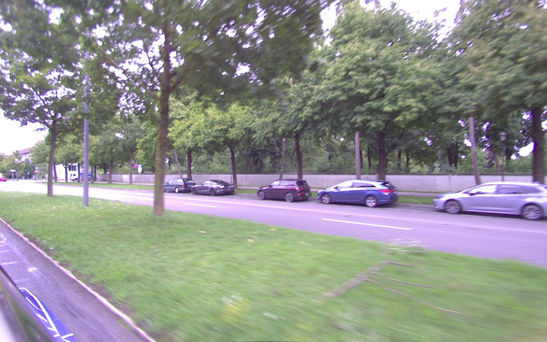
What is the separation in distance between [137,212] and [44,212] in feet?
10.3

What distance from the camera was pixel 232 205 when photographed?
54.3 ft

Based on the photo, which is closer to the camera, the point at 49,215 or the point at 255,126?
the point at 49,215

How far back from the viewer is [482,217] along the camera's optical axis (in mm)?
12108

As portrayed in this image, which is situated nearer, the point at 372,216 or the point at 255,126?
the point at 372,216

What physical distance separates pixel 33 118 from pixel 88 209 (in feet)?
21.5

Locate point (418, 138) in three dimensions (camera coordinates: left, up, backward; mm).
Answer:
(-17916, 3673, -34009)

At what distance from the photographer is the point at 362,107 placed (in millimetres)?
15969

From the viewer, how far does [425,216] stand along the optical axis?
1178cm

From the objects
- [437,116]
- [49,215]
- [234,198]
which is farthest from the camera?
[234,198]

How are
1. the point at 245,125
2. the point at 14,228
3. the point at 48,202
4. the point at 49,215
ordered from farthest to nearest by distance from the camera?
1. the point at 245,125
2. the point at 48,202
3. the point at 49,215
4. the point at 14,228

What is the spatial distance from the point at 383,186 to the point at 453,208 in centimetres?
331

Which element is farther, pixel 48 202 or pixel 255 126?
pixel 255 126

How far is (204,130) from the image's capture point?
23671 mm

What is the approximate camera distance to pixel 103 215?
9.28 m

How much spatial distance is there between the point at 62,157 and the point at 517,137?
6463 centimetres

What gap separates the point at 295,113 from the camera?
18.7 meters

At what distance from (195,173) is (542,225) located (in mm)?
48266

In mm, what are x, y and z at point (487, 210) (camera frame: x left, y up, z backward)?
(-9270, -1684, -12062)

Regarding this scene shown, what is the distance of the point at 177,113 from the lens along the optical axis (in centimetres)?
2917

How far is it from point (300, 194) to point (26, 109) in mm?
14855

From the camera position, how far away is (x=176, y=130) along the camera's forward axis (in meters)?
27.1

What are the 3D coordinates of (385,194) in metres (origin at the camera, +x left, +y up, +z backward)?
(-6.14, -1.24, -15.01)
